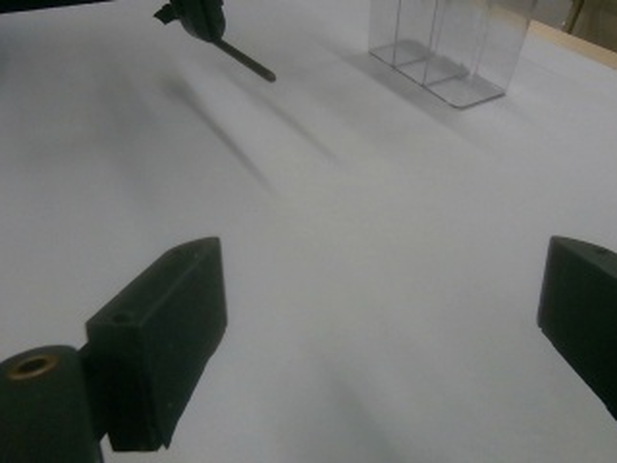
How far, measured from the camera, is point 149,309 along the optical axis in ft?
0.23

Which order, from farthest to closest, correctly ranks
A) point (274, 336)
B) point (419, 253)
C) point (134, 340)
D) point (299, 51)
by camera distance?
point (299, 51)
point (419, 253)
point (274, 336)
point (134, 340)

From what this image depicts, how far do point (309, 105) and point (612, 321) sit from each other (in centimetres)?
28.1

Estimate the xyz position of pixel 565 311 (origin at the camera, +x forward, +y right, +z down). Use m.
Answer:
(0.086, 0.056, 0.017)

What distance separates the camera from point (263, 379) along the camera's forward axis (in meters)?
0.18

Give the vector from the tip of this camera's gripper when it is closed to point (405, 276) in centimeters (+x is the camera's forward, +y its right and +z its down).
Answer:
(9.9, 3.1, 1.5)

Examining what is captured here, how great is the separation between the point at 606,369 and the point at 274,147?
242 mm

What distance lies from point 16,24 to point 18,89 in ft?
0.43

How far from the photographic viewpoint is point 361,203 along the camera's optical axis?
0.813 ft

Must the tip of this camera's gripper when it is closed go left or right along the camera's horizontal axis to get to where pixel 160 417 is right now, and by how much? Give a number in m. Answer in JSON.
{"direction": "left", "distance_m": 0.043}

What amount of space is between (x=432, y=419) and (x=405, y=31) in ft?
0.96

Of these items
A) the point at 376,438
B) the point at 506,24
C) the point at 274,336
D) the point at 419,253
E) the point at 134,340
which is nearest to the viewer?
the point at 134,340

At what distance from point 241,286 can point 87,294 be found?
7.2 centimetres

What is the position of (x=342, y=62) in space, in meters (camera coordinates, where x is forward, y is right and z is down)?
(0.373, 0.031, -0.151)

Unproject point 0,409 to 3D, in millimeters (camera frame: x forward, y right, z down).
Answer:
(55, -38, 22)

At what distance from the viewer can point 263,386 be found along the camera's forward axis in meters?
0.17

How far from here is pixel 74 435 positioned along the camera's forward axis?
0.05 meters

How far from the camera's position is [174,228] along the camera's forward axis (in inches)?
9.32

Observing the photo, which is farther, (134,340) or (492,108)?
(492,108)

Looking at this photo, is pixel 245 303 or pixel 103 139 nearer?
pixel 245 303

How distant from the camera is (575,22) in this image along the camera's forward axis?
4.400 feet

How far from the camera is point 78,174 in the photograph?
27.0 centimetres

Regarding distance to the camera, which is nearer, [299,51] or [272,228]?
[272,228]

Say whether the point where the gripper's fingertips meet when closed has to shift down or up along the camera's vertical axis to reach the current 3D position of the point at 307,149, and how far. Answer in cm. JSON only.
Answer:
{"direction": "up", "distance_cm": 6.4}

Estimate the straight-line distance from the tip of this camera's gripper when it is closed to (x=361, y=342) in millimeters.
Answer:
86

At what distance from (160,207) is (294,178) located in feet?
0.26

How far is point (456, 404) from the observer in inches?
6.50
